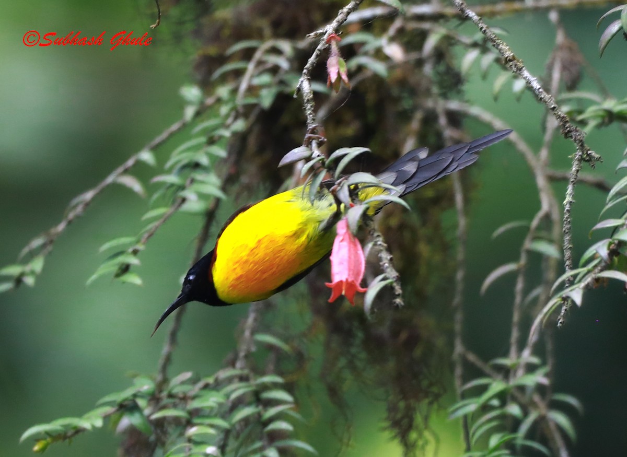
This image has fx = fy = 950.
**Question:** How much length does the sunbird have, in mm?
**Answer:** About 125 millimetres.

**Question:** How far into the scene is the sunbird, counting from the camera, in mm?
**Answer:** About 293 millimetres.

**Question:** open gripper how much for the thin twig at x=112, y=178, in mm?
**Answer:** About 3 millimetres.

